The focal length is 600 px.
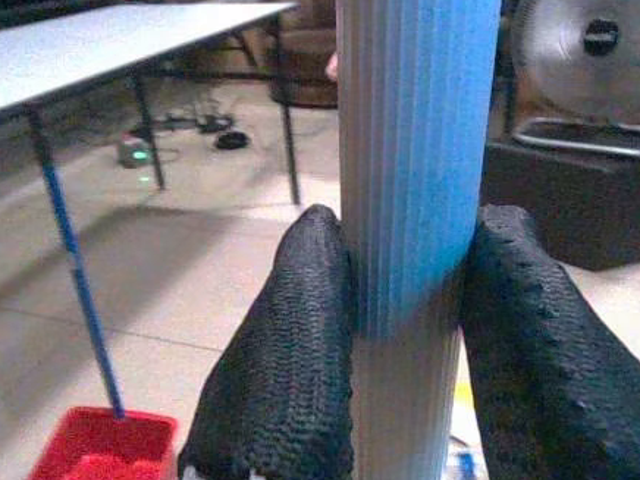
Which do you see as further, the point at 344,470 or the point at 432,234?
the point at 432,234

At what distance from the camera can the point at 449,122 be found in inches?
2.91

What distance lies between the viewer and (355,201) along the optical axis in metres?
0.087

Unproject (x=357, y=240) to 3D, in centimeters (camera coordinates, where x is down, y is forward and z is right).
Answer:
(0.0, 9.0, 0.6)

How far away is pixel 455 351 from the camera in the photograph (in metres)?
0.098

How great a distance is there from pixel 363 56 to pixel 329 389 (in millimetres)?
41

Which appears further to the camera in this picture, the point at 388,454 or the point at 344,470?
the point at 388,454

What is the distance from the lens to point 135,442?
112.6 cm

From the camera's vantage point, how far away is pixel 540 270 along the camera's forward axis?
0.075 meters

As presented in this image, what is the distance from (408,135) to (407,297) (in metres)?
0.025

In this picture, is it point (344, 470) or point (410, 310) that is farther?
point (410, 310)

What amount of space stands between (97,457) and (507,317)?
1224 mm

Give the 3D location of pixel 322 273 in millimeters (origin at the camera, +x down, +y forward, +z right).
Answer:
(4, 80, 0)

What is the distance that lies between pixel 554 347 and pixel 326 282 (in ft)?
0.096

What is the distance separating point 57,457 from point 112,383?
17.2 centimetres

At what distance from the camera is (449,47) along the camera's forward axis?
0.227ft

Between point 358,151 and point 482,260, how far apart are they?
0.023 metres

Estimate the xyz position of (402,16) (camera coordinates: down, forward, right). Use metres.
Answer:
(-0.027, 0.069, 0.010)

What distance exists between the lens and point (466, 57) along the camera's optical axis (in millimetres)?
70

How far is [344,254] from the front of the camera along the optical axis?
0.296 ft

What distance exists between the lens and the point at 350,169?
8.5cm
